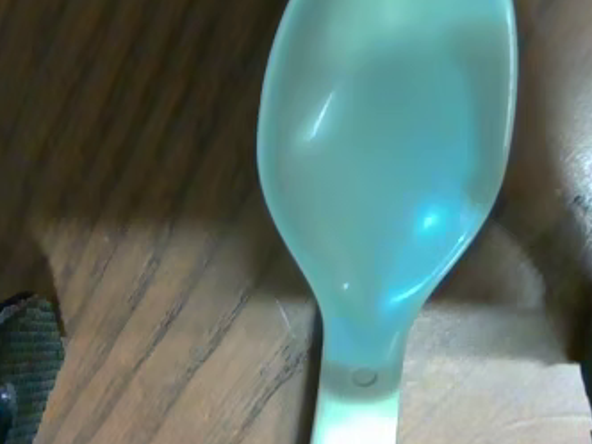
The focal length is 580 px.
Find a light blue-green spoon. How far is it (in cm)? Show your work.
Position in the image: (386, 111)
Edge pixels: (259, 164), (494, 197)
Apparent span = sqrt((494 - 259)**2 + (197 - 164)**2) = 237 px
Physical span ~ 3.4 cm
Depth = focal length * physical span / apparent span = 580 * 3.4 / 237 = 8.3 cm
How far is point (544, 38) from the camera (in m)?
0.078
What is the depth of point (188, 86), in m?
0.082
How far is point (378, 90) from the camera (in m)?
0.077
